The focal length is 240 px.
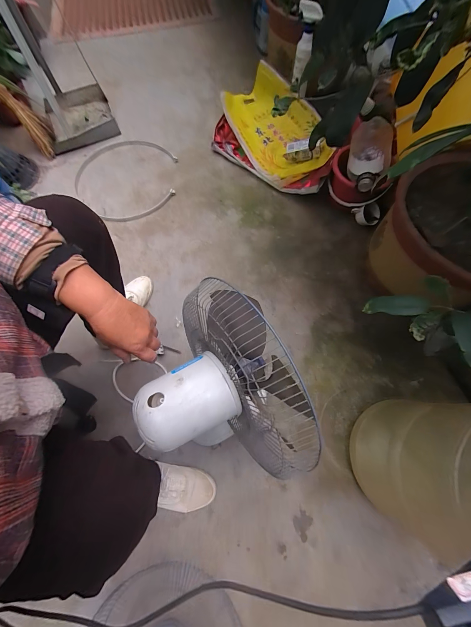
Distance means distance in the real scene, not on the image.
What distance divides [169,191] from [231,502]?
102.9cm

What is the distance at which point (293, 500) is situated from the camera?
62.0cm

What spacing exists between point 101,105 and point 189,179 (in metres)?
0.572

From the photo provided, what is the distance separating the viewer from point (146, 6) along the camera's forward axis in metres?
1.325

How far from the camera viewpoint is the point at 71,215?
42.0 cm

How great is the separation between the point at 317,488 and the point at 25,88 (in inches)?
68.52

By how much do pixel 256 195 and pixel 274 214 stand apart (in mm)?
108

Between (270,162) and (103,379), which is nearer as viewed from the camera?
(103,379)

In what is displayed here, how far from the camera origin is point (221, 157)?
100.5 cm

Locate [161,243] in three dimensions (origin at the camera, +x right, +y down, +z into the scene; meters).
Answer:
(-0.264, -0.250, 0.878)

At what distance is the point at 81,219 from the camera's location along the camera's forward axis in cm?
42.6

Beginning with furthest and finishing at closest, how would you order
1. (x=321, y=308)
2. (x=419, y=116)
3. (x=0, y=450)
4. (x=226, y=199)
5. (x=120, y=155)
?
(x=120, y=155), (x=226, y=199), (x=321, y=308), (x=419, y=116), (x=0, y=450)

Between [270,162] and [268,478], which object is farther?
[270,162]

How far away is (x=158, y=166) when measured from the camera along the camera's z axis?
102.9 cm

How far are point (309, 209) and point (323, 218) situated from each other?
6.4 cm

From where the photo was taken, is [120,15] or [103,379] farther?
[120,15]

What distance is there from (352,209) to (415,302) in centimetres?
68.7

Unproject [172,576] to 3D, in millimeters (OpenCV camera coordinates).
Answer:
(-151, 635, 590)

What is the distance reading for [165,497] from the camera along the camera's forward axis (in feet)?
1.861

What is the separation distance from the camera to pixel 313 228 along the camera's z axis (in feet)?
2.860

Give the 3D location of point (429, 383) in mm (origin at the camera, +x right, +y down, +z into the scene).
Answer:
(568, 206, 718)

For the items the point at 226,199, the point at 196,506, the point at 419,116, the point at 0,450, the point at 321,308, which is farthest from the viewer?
the point at 226,199

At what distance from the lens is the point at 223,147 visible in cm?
98.7
